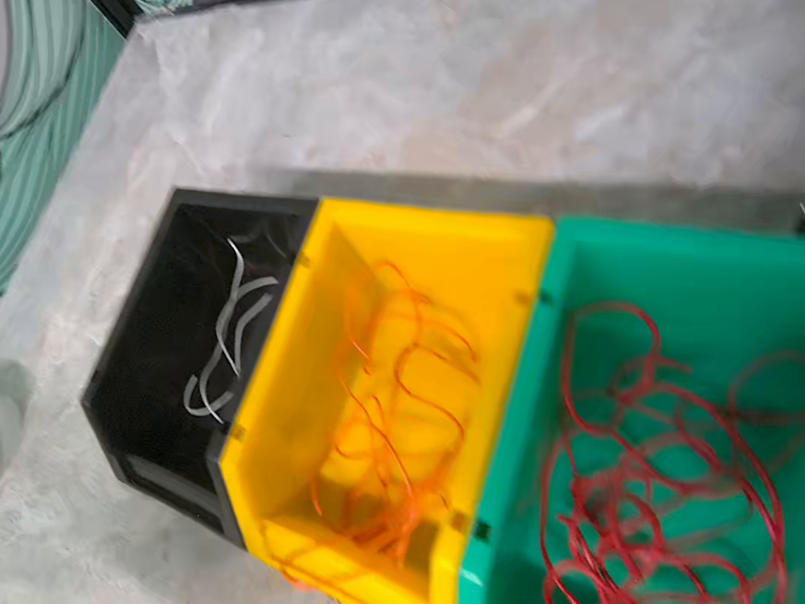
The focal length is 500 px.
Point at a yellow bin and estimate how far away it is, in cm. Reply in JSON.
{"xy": [469, 260], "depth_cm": 24.2}
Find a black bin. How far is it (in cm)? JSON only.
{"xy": [159, 350], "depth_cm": 32.8}
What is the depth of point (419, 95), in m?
0.367
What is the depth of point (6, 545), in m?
0.408
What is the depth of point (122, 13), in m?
0.609
